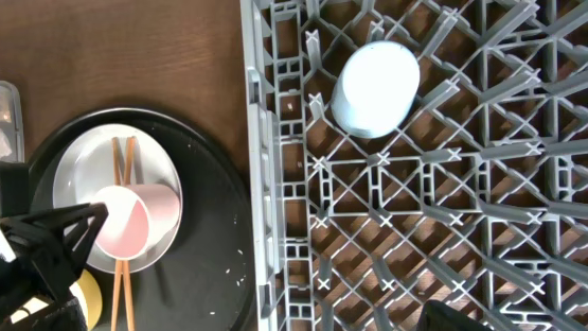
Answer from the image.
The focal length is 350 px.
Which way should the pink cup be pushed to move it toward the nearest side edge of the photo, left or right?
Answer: Left
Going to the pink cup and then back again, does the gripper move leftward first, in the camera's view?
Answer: Yes
